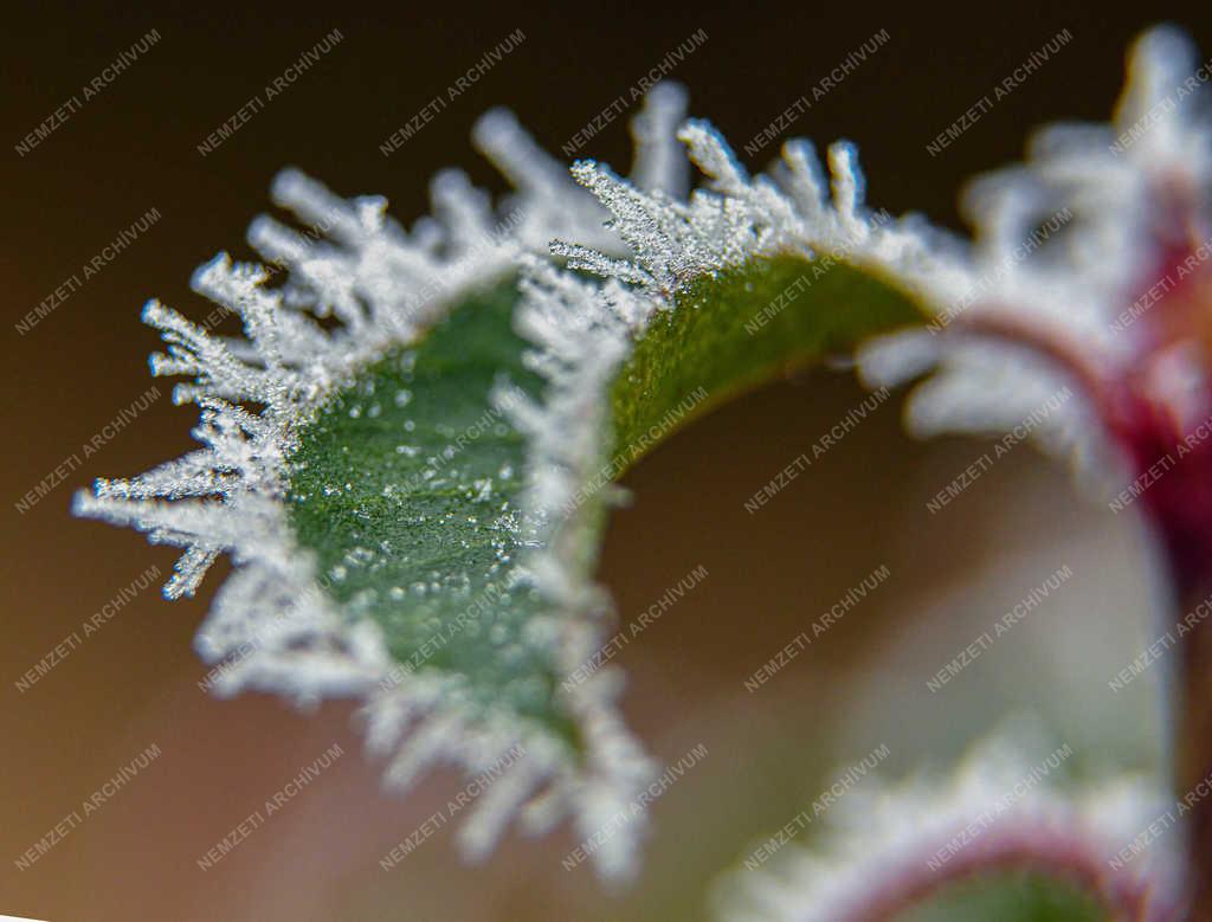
What would you say the width of the green leaf at <464, 461> is? Report lengths in inches. Answer in a sentence. It's about 0.5 inches across.
